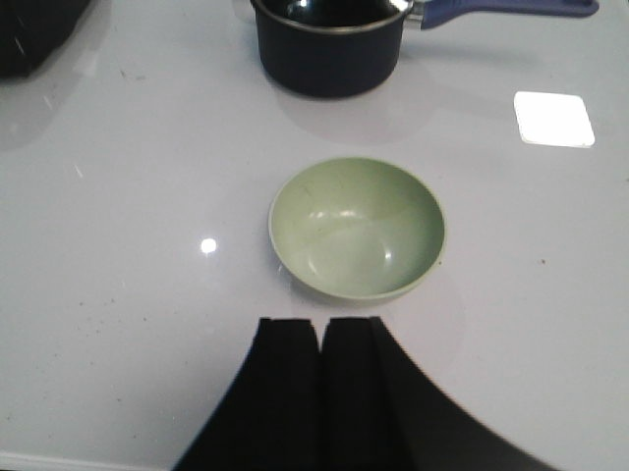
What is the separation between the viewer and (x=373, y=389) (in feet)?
0.290

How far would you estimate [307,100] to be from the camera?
1.742 feet

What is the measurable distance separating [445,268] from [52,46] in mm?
488

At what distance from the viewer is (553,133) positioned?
0.504 metres

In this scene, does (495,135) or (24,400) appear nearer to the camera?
(24,400)

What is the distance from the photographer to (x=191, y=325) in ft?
1.232

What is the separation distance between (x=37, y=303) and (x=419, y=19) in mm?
445

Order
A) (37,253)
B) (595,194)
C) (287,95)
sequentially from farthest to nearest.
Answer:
(287,95) > (595,194) > (37,253)

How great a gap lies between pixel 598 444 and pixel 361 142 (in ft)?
1.046

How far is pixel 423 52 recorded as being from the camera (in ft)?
1.919

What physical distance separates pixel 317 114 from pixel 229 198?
0.143 meters

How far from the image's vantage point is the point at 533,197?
45.5cm

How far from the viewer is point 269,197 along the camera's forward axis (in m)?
0.451

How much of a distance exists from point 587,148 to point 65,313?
504 mm

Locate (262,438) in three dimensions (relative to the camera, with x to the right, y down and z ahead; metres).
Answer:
(-0.007, 0.032, 0.073)

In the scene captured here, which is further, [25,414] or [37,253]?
[37,253]

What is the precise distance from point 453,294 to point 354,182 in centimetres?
12.6

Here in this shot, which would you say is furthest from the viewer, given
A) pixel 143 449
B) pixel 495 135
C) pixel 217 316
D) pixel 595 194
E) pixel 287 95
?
pixel 287 95

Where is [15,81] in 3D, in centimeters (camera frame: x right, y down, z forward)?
(-32.7, -15.7, 53.9)

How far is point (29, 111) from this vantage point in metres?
0.512

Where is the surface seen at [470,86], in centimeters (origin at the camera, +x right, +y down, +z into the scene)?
(17.9, -15.5, 54.7)

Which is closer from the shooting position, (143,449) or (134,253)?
(143,449)

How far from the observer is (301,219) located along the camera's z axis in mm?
432
